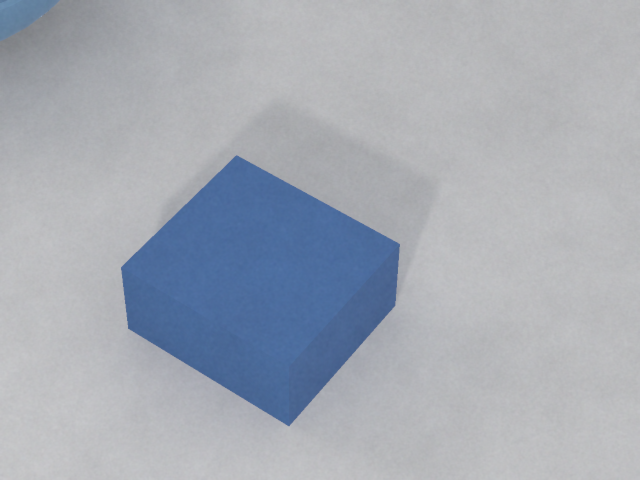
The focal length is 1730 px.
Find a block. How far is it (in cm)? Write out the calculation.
Position in the image: (261, 288)
Opposite edges: (164, 225), (360, 344)
Apparent size = sqrt((360 - 164)^2 + (344 - 225)^2) = 229 px
Actual size ≈ 6.9 cm
Depth = focal length * actual size / apparent size = 1730 * 6.9 / 229 = 52.1 cm
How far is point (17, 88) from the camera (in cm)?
59.4
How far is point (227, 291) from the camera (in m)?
0.499
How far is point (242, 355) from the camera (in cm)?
49.4
